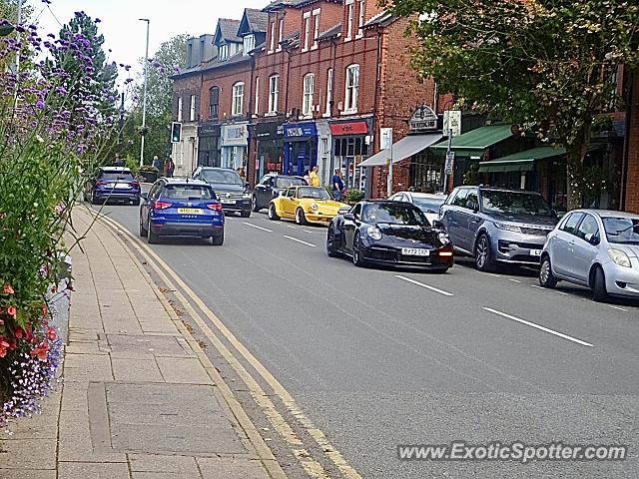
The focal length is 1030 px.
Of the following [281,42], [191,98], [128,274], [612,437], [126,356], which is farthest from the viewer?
[191,98]

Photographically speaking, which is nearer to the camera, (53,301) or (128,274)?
(53,301)

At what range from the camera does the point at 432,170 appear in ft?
145

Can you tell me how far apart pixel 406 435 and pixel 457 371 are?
2.62 m

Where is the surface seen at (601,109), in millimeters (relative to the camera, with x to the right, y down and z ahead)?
(7108, -3284, 25906)

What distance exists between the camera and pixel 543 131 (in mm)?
24016

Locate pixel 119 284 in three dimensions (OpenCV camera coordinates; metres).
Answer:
(-3.03, 0.69, 15.55)

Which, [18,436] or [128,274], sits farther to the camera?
[128,274]

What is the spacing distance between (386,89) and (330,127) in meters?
5.18

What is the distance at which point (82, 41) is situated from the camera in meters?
7.89

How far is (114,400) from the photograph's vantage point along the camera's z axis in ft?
26.0

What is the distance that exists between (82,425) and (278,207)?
98.1 feet

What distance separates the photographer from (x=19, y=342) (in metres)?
6.43

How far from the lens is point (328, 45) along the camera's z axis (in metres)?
52.2

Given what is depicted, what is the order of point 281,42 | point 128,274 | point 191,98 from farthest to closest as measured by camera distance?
point 191,98, point 281,42, point 128,274

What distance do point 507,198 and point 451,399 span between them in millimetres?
14837

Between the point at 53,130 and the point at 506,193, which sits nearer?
the point at 53,130

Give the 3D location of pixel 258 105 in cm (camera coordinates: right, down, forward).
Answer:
(-370, -808, 6188)

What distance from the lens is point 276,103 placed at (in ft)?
194

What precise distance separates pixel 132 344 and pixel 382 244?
9.90m

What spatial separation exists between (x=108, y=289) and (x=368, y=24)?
3472cm

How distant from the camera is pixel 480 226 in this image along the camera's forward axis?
22109 millimetres

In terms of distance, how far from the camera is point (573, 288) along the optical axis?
19.3m
